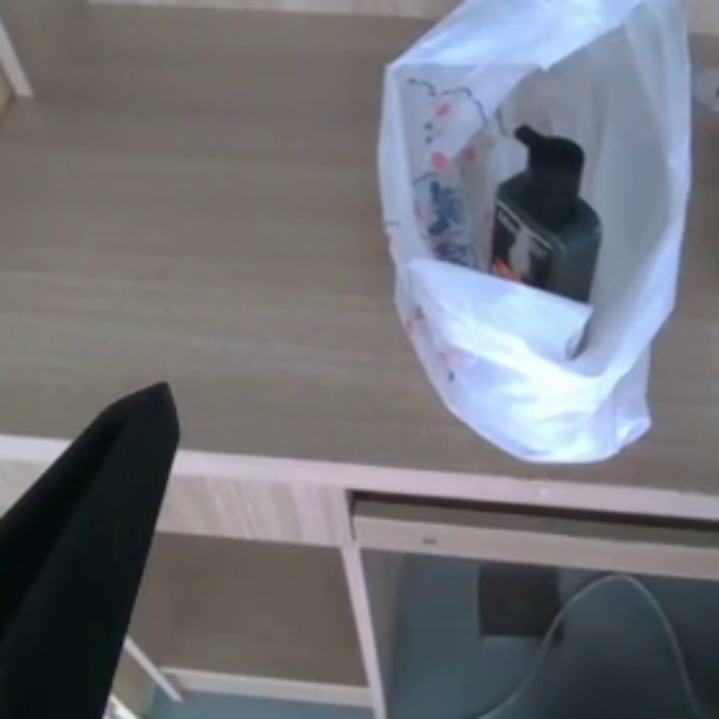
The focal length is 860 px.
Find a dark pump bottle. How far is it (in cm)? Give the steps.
Position in the image: (546, 231)
Edges: (498, 201), (600, 224)
Apparent size = √((600 - 498)² + (224 - 201)²) = 105 px
Actual size ≈ 6.1 cm
Distance = focal length · actual size / apparent size = 860 · 6.1 / 105 = 50.0 cm
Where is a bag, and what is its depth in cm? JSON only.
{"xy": [556, 55], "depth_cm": 63.5}
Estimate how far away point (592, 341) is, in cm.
46.2
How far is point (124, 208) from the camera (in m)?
0.64
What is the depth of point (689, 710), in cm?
114.1
